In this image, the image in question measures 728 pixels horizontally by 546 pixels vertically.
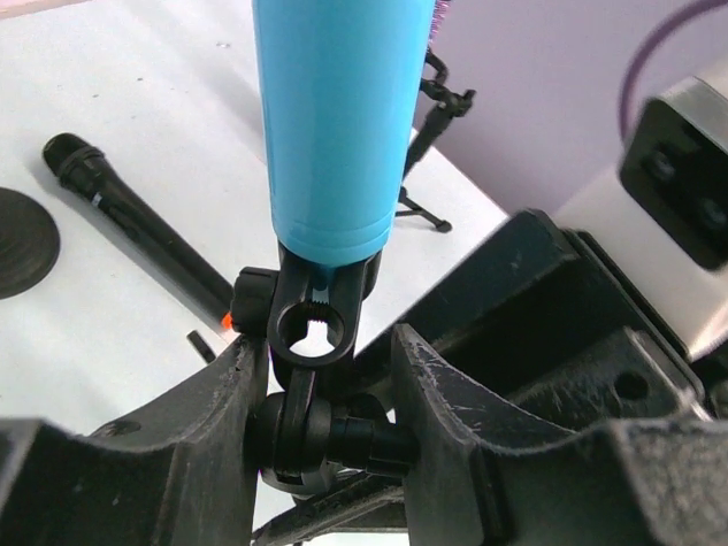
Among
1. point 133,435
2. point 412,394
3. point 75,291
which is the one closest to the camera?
point 133,435

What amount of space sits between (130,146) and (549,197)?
0.563 m

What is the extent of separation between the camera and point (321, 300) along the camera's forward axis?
0.126 metres

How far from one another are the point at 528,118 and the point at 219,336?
0.507 m

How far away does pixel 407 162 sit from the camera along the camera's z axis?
52.0cm

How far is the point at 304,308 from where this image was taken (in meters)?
0.120

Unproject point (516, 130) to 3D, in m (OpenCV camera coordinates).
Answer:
(0.215, -0.201, 0.708)

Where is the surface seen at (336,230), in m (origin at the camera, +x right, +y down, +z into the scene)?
(-0.006, -0.010, 0.112)

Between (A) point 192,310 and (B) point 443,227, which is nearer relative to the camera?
(A) point 192,310

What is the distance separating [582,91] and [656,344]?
588 millimetres

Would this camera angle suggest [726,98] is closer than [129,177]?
Yes

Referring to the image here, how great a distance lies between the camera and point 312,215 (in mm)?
109

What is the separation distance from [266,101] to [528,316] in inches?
3.89

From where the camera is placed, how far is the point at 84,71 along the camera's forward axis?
21.36 inches

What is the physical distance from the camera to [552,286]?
0.486ft

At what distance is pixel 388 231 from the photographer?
0.126m

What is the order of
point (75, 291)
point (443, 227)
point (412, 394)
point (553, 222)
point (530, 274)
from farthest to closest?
1. point (443, 227)
2. point (75, 291)
3. point (553, 222)
4. point (530, 274)
5. point (412, 394)

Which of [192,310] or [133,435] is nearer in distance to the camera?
[133,435]

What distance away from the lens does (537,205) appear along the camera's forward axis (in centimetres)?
74.9

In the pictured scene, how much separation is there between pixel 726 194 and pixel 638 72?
56.1cm

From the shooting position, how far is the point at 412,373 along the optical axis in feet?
0.350

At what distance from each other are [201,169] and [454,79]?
1.292ft

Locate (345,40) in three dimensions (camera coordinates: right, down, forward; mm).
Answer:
(-3, -38, 80)
